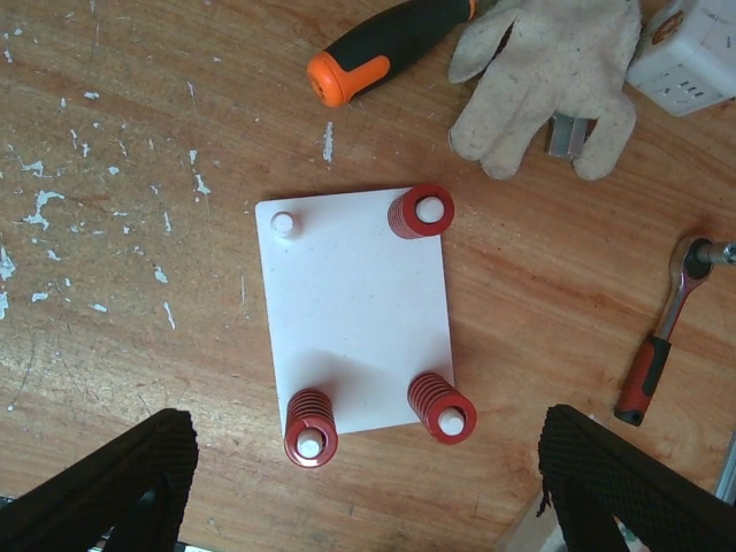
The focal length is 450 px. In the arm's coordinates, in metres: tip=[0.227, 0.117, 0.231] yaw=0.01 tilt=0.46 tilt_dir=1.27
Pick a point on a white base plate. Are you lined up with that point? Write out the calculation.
White base plate: pixel (358, 299)
Going straight down, the gripper lands at: (328, 315)
Offset right in the image ≈ 0.020 m
Offset up in the image ≈ 0.010 m
Image right, in the arm's axes = (cos(yaw), sin(yaw)) = (cos(0.01), sin(0.01)) = (1.000, 0.010)
Image up, in the arm's axes = (-sin(yaw), cos(yaw)) = (-0.010, 1.000)
Move = offset right × image right + offset up × image up = 0.020 × (1.000, 0.010) + 0.010 × (-0.010, 1.000) = (0.020, 0.010) m
Goal = tip + move = (0.227, 0.117) + (0.020, 0.010) = (0.247, 0.127) m
Length of the move = √(0.020² + 0.010²) = 0.022 m
Lined up (within 0.02 m)? 0.022 ≥ 0.02, so no
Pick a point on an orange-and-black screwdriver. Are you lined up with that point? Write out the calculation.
Orange-and-black screwdriver: pixel (391, 47)
Going straight down, the gripper lands at: (328, 315)
Offset right in the image ≈ 0.041 m
Offset up in the image ≈ 0.167 m
Image right, in the arm's axes = (cos(yaw), sin(yaw)) = (cos(0.01), sin(0.01)) = (1.000, 0.010)
Image up, in the arm's axes = (-sin(yaw), cos(yaw)) = (-0.010, 1.000)
Move = offset right × image right + offset up × image up = 0.041 × (1.000, 0.010) + 0.167 × (-0.010, 1.000) = (0.039, 0.167) m
Goal = tip + move = (0.227, 0.117) + (0.039, 0.167) = (0.266, 0.284) m
Length of the move = √(0.039² + 0.167²) = 0.171 m
Lined up (within 0.02 m)? 0.171 ≥ 0.02, so no
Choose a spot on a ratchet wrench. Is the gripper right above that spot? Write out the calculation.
Ratchet wrench: pixel (667, 334)
Going straight down, the gripper lands at: (328, 315)
Offset right in the image ≈ 0.252 m
Offset up in the image ≈ -0.022 m
Image right, in the arm's axes = (cos(yaw), sin(yaw)) = (cos(0.01), sin(0.01)) = (1.000, 0.010)
Image up, in the arm's axes = (-sin(yaw), cos(yaw)) = (-0.010, 1.000)
Move = offset right × image right + offset up × image up = 0.252 × (1.000, 0.010) + (-0.022) × (-0.010, 1.000) = (0.252, -0.019) m
Goal = tip + move = (0.227, 0.117) + (0.252, -0.019) = (0.479, 0.098) m
Length of the move = √(0.252² + (-0.019)²) = 0.253 m
Lined up (within 0.02 m)? 0.253 ≥ 0.02, so no
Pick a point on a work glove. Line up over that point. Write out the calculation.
Work glove: pixel (552, 69)
Going straight down, the gripper lands at: (328, 315)
Offset right in the image ≈ 0.140 m
Offset up in the image ≈ 0.153 m
Image right, in the arm's axes = (cos(yaw), sin(yaw)) = (cos(0.01), sin(0.01)) = (1.000, 0.010)
Image up, in the arm's axes = (-sin(yaw), cos(yaw)) = (-0.010, 1.000)
Move = offset right × image right + offset up × image up = 0.140 × (1.000, 0.010) + 0.153 × (-0.010, 1.000) = (0.138, 0.154) m
Goal = tip + move = (0.227, 0.117) + (0.138, 0.154) = (0.365, 0.271) m
Length of the move = √(0.138² + 0.154²) = 0.207 m
Lined up before moving (within 0.02 m)? 0.207 ≥ 0.02, so no
